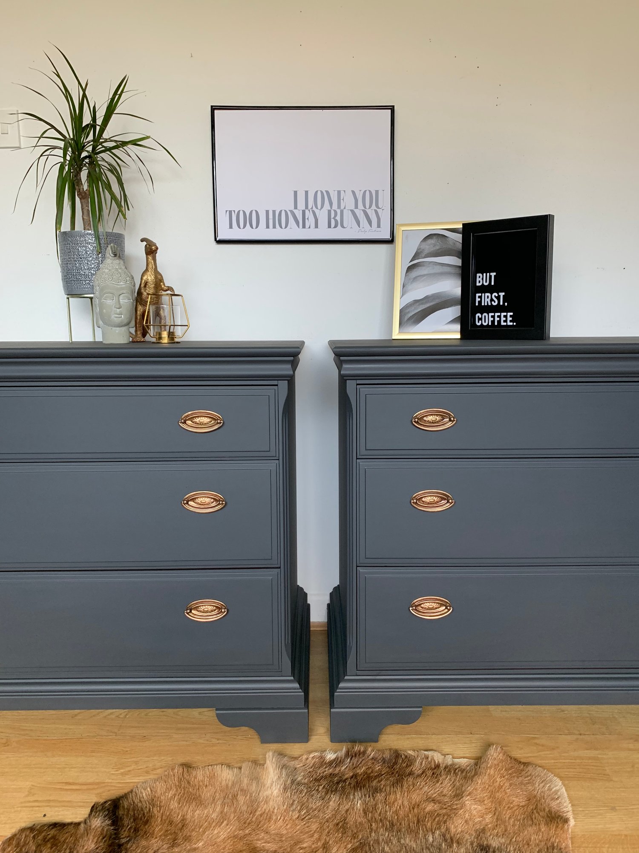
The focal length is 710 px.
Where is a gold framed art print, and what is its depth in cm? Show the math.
Pixel: (427, 279)
Edges: (424, 337), (431, 221)
Apparent span = √((431 - 424)² + (337 - 221)²) = 116 px
Physical span ≈ 27.1 cm
Depth = focal length · physical span / apparent span = 710 · 27.1 / 116 = 165.9 cm
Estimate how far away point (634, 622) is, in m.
1.444
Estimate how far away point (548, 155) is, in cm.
171.1
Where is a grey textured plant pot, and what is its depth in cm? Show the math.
Pixel: (83, 257)
Edges: (62, 288), (106, 231)
Apparent span = √((106 - 62)² + (288 - 231)²) = 72 px
Physical span ≈ 15.8 cm
Depth = focal length · physical span / apparent span = 710 · 15.8 / 72 = 155.8 cm
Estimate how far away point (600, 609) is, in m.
1.440
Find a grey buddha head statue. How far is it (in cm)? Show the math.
Pixel: (114, 297)
Edges: (111, 243), (116, 343)
Apparent span = √((116 - 111)² + (343 - 243)²) = 100 px
Physical span ≈ 20.4 cm
Depth = focal length · physical span / apparent span = 710 · 20.4 / 100 = 144.8 cm
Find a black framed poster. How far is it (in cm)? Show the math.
Pixel: (302, 173)
Edges: (214, 173), (391, 175)
Apparent span = √((391 - 214)² + (175 - 173)²) = 177 px
Physical span ≈ 42.4 cm
Depth = focal length · physical span / apparent span = 710 · 42.4 / 177 = 170.1 cm
